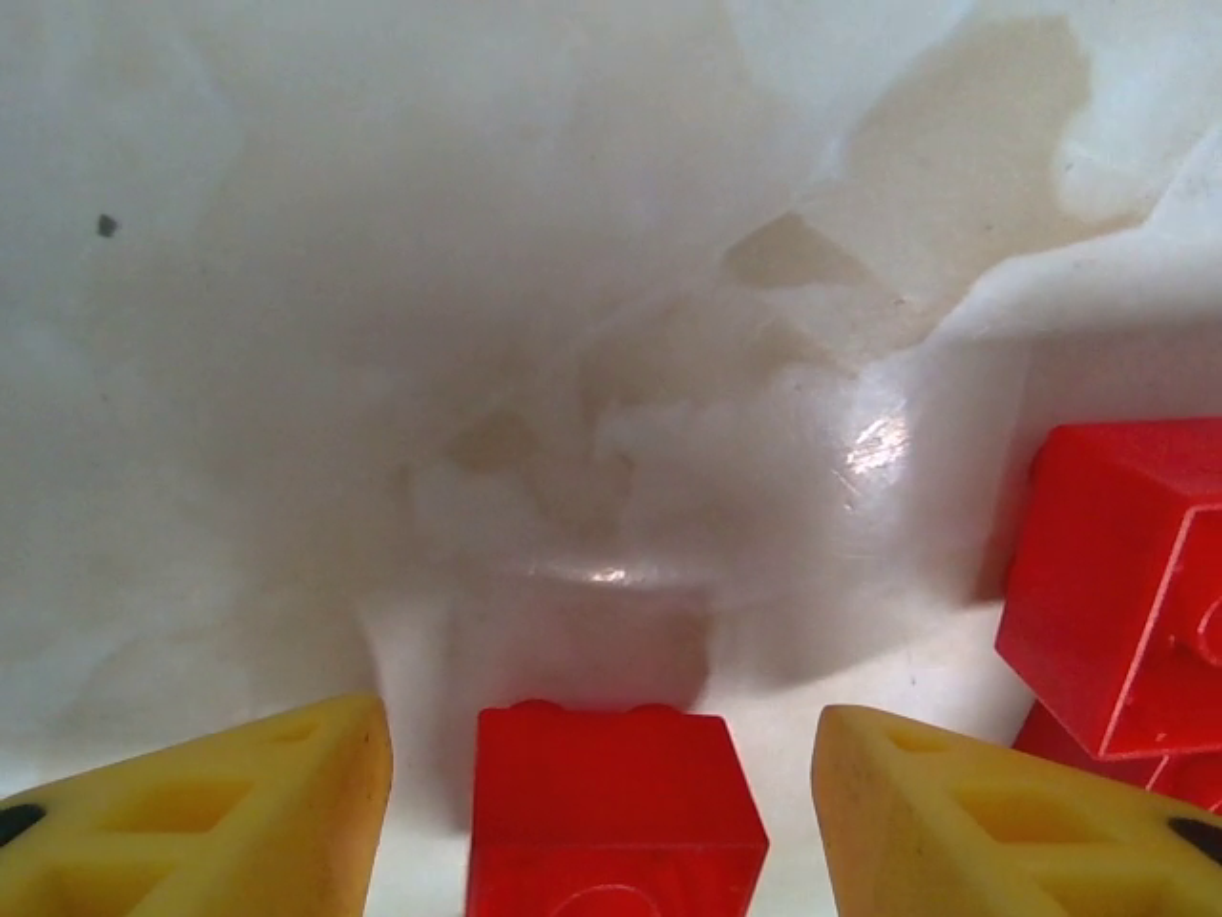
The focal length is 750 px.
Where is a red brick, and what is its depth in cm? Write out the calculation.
Location: (611, 824)
Endpoints: (474, 809), (757, 809)
Size in pixels = 757 - 474 = 283 px
Physical size ~ 3.2 cm
Depth = focal length * physical size / size in pixels = 750 * 3.2 / 283 = 8.5 cm
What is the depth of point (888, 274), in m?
0.08
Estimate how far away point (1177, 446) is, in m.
0.08
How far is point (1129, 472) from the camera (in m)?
0.07
